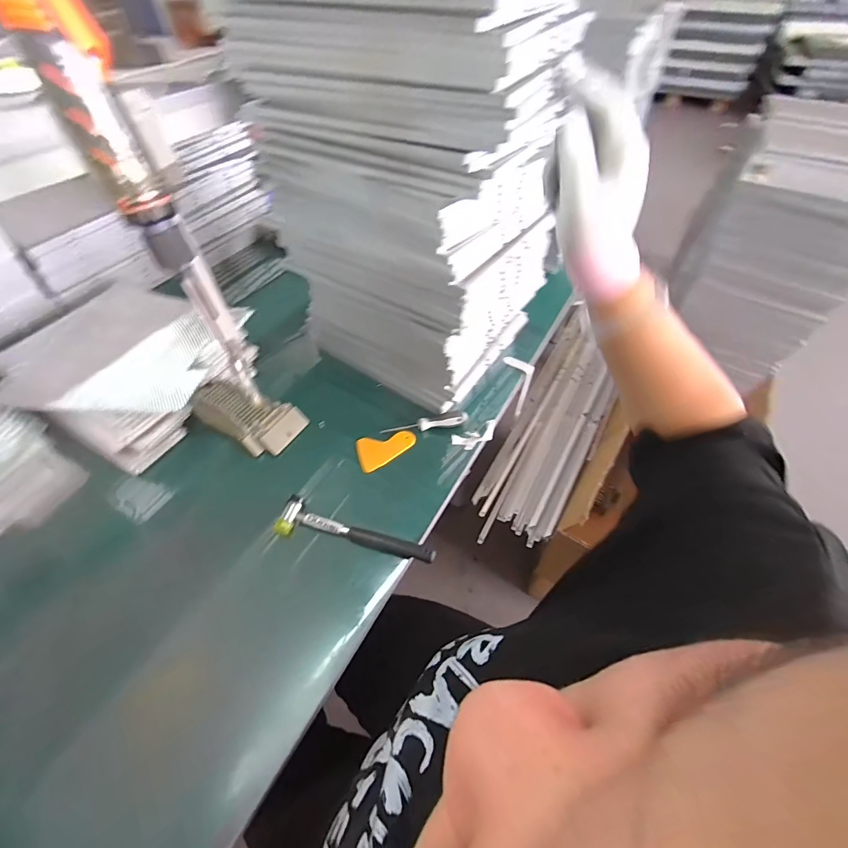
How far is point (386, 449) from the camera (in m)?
0.72
